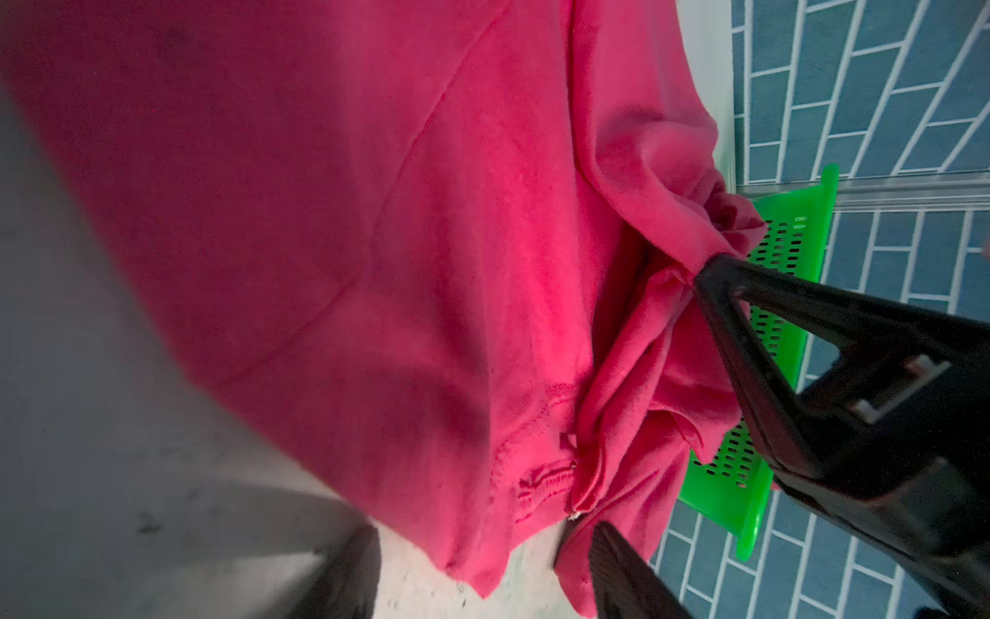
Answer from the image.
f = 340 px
Question: Looking at this image, is the pink cloth at column 410, row 207 placed to the right or the left of the basket at column 727, row 486?
A) right B) left
Answer: B

Question: Does a forward move of 0.4 m take the gripper's fingertips past the basket at column 727, row 486?
A) Yes B) No
Answer: A

Question: Vertically in the image, from the basket at column 727, row 486 to the pink cloth at column 410, row 207: up or down?
A) up B) down
Answer: A

Question: Imagine the robot picked up the pink cloth at column 410, row 207 and placed it at the basket at column 727, row 486. Would it have moved the object closer to the camera or farther from the camera?
A) closer B) farther
Answer: B

